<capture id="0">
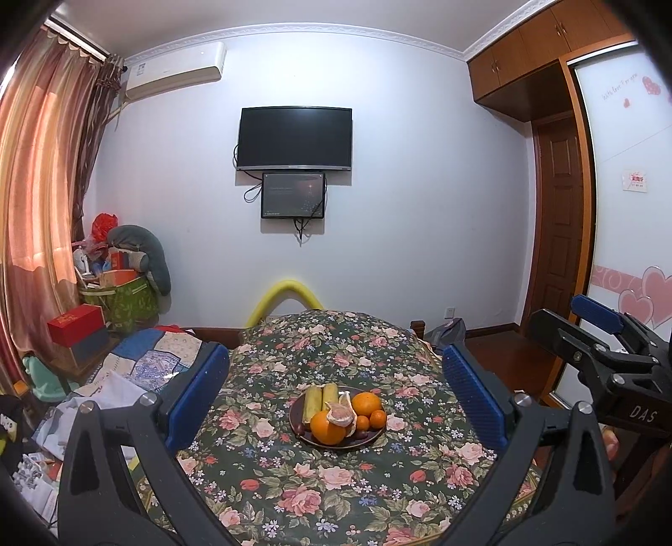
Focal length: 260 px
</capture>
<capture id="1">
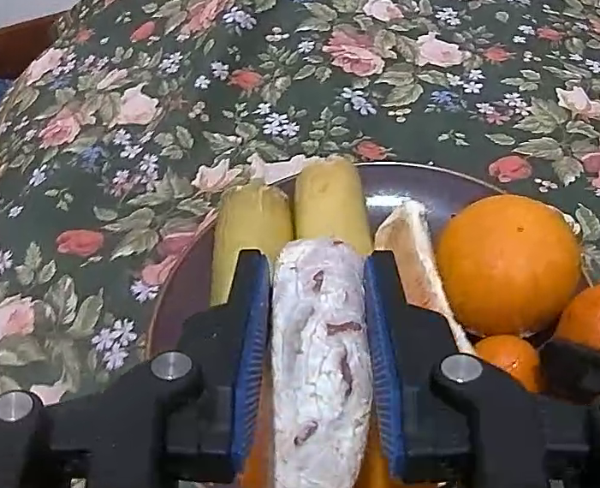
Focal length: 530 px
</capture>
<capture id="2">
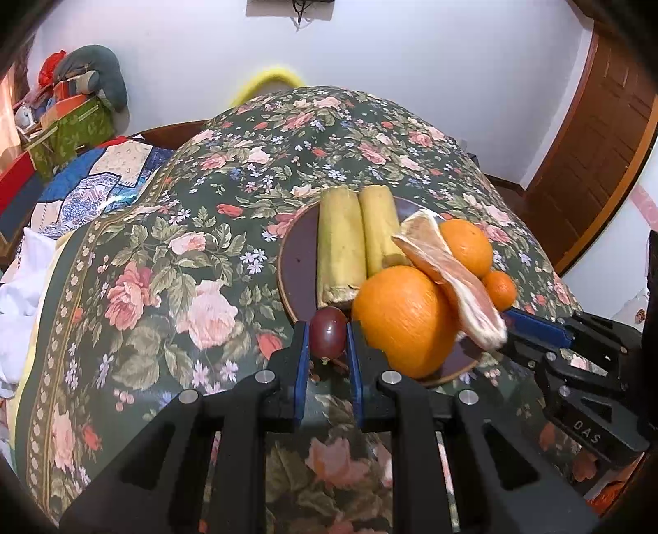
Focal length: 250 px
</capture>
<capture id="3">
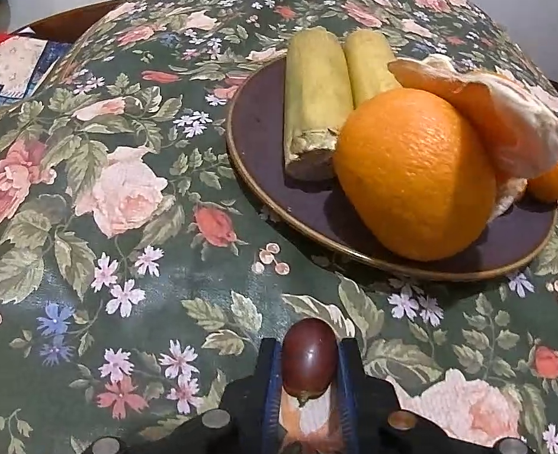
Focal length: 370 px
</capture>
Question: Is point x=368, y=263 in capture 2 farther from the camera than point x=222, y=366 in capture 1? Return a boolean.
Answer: True

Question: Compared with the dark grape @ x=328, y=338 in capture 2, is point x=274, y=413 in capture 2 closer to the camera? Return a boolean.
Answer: True

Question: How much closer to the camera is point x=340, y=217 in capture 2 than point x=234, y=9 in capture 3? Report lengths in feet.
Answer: 0.5 feet

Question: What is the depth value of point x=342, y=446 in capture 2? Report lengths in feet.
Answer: ~0.4 feet

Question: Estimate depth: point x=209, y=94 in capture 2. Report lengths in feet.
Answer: ~3.3 feet

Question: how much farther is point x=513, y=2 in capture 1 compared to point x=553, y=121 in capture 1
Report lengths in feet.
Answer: ~0.3 feet

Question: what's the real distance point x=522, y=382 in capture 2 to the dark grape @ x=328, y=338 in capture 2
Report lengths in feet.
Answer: ~0.6 feet

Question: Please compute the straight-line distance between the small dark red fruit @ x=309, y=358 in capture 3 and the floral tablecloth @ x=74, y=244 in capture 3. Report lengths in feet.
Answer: ~0.3 feet

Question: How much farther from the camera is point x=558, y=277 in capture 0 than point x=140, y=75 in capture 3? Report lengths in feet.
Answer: 4.3 feet

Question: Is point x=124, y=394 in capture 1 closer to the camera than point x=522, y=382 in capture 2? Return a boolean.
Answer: True

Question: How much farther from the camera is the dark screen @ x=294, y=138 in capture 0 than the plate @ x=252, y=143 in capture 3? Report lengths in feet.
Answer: 4.2 feet

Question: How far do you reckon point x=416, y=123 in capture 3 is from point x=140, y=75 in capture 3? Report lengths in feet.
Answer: ~0.7 feet

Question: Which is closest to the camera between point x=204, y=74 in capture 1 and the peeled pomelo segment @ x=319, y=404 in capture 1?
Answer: The peeled pomelo segment @ x=319, y=404 in capture 1

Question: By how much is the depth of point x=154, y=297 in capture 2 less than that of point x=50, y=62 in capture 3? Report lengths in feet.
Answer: 1.6 feet

